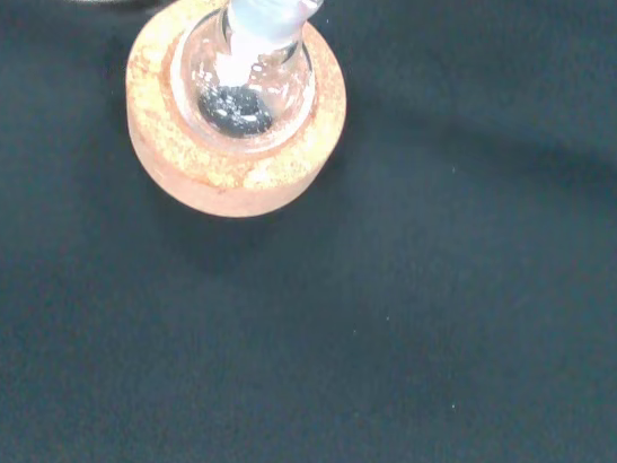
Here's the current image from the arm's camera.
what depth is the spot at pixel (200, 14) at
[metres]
0.251 m
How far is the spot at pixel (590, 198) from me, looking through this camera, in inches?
12.1 in
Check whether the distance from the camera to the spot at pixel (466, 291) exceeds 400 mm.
no
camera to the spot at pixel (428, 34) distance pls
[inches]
12.2 in
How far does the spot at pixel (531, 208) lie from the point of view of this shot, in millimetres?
298 mm
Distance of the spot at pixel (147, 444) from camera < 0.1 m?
no
